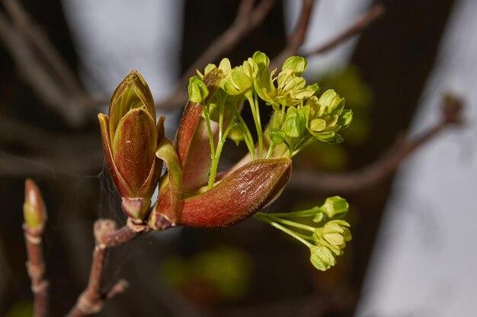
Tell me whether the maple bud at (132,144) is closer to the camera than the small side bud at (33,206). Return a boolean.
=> True
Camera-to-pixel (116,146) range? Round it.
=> 0.13 m.
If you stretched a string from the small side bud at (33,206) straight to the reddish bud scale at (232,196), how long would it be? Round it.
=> 0.04 m.
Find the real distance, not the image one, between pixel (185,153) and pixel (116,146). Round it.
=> 0.01 m.
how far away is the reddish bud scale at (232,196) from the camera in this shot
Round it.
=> 0.13 m.
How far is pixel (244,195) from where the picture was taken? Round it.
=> 0.13 m.
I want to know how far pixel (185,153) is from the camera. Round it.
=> 0.14 m.
